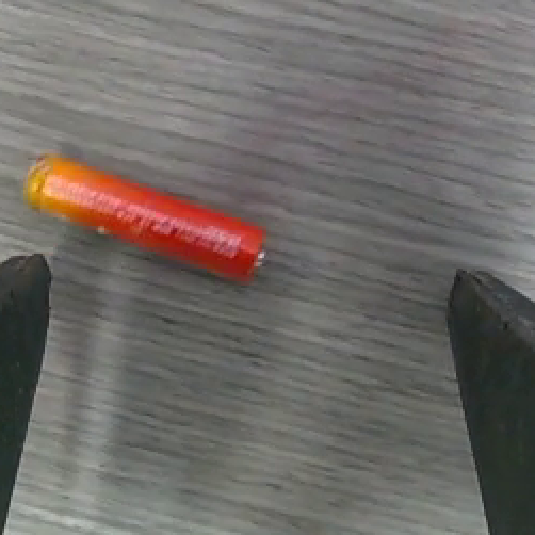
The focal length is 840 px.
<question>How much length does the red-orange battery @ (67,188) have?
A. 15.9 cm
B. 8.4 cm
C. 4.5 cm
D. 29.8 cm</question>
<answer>C</answer>
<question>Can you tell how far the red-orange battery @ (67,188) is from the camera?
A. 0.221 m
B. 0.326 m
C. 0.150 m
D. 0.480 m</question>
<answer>C</answer>
